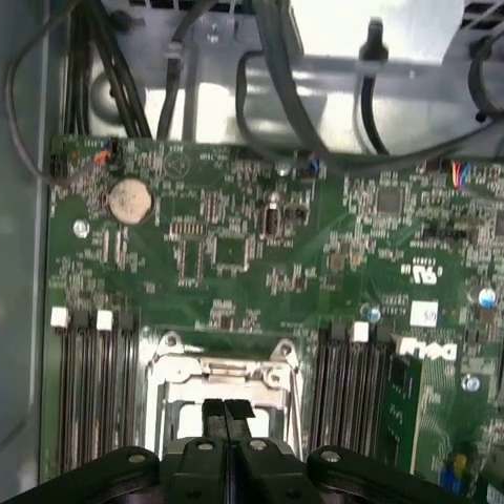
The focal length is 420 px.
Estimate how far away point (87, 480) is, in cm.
9.5
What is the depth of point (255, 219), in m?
0.20
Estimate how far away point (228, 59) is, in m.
0.21
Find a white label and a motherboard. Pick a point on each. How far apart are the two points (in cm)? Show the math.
White label: at (424, 310), depth ~ 20.5 cm
Motherboard: at (221, 256), depth ~ 20.5 cm
Difference across the image ~ 10.5 cm
Depth difference = 20.5 - 20.5 = 0.0 cm
Straight-line distance = sqrt(difference across the image**2 + depth difference**2) = sqrt(10.5**2 + 0.0**2) = 10.5 cm
